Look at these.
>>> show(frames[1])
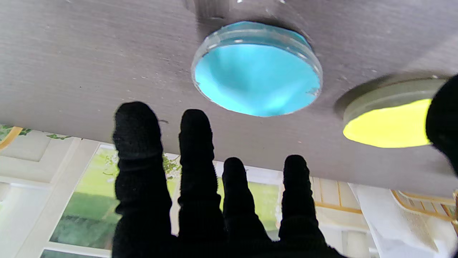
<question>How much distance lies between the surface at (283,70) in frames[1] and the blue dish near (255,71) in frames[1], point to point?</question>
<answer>1.7 centimetres</answer>
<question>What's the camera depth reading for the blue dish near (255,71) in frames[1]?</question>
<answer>12.5 centimetres</answer>
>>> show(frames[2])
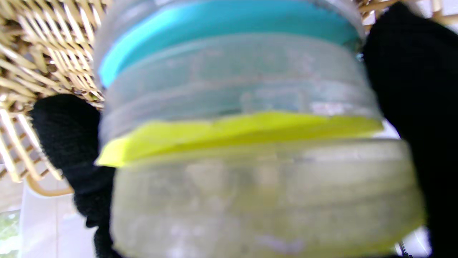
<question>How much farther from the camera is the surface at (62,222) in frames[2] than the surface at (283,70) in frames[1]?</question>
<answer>21.0 centimetres</answer>
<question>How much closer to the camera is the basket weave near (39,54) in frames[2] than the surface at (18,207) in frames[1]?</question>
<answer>30.6 centimetres</answer>
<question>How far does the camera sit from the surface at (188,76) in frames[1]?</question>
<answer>16.3 centimetres</answer>
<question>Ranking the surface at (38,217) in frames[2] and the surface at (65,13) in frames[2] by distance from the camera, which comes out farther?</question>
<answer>The surface at (38,217) in frames[2]</answer>
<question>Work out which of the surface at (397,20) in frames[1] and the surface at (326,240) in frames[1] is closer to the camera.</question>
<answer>The surface at (397,20) in frames[1]</answer>
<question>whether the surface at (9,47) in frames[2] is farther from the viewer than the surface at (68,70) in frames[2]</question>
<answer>No</answer>
